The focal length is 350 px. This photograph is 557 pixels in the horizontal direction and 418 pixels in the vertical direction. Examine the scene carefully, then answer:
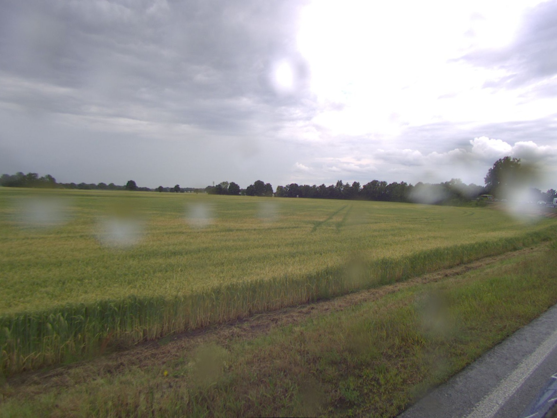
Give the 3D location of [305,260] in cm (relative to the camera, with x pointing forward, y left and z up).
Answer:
(1042, -82, -149)

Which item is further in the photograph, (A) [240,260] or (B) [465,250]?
(B) [465,250]

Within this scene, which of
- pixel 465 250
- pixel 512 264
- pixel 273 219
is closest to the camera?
pixel 512 264

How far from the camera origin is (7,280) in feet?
24.1

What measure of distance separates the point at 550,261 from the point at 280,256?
24.8ft

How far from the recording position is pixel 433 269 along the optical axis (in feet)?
38.5

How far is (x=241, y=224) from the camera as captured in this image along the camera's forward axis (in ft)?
81.6

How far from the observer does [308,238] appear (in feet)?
54.3

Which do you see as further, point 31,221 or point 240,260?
point 31,221

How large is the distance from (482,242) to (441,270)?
188 inches

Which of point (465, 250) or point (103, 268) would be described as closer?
point (103, 268)

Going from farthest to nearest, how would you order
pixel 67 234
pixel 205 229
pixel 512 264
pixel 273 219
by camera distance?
pixel 273 219
pixel 205 229
pixel 67 234
pixel 512 264

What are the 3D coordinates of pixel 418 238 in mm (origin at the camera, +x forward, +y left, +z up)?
(17752, -7270, -1478)

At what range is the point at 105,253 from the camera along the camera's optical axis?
10.9 metres

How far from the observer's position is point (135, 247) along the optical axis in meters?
12.6

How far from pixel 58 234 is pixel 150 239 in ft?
14.2

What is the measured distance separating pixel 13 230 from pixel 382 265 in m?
17.6

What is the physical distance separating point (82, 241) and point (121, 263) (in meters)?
6.08

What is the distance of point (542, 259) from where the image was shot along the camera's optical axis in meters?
9.64

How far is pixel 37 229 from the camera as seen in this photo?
17514 mm

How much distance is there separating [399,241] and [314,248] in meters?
5.29

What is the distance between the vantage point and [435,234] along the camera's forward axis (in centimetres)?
1995

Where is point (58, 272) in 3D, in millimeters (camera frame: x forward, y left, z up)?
(8065, 5054, -1407)
